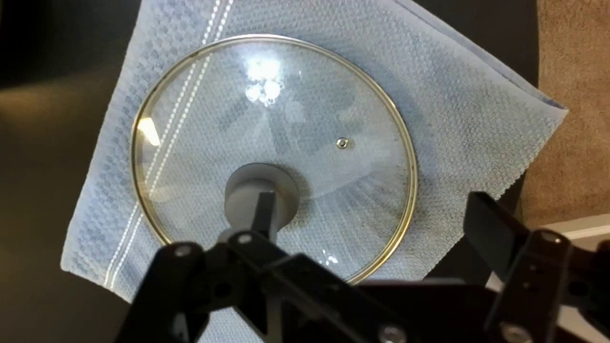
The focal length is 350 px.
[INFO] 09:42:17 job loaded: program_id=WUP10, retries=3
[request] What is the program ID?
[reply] The program ID is WUP10.
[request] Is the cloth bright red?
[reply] No, it's light blue.
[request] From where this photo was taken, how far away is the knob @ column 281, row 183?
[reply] 28.6 centimeters.
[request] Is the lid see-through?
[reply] Yes, it's clear.
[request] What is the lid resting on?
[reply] The lid is resting on a light blue cloth.
